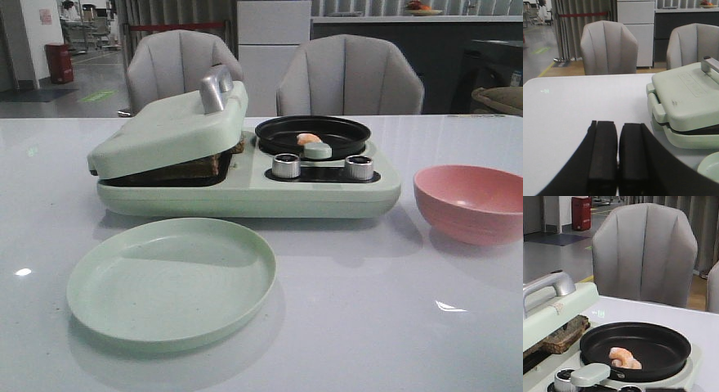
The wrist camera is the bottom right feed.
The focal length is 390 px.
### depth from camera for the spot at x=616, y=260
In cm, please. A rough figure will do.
It's about 185 cm away.

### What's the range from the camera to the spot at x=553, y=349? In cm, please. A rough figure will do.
57 cm from the camera.

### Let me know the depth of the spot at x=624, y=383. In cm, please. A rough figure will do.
49 cm from the camera.

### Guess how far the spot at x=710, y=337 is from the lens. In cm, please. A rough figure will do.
Roughly 79 cm.

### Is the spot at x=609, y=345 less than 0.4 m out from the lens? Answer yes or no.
no

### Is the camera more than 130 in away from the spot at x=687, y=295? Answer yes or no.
no

